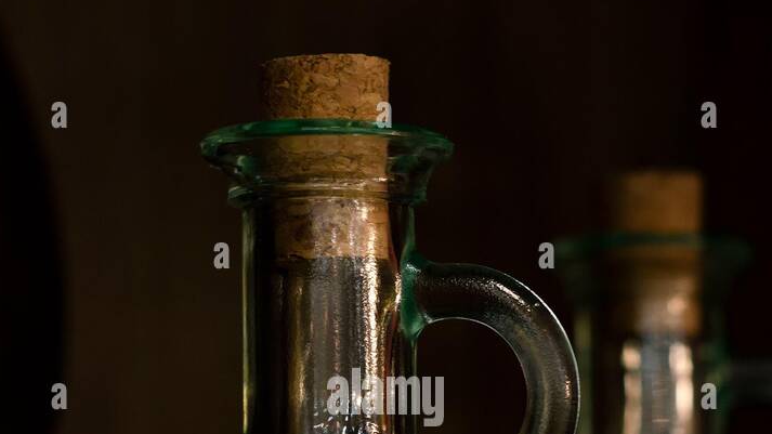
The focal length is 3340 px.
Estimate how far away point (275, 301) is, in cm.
67.0
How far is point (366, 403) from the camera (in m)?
0.67
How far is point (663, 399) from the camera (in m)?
0.78
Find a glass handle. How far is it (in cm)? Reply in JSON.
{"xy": [539, 371], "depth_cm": 67.3}
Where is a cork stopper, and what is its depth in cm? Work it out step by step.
Pixel: (329, 155)
Endpoints: (323, 53), (337, 257)
Size in pixels = √((337 - 323)² + (257 - 53)²) = 204 px
True size ≈ 4.1 cm
Depth = focal length · true size / size in pixels = 3340 · 4.1 / 204 = 67.1 cm
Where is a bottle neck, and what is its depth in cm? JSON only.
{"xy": [325, 324], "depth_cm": 66.6}
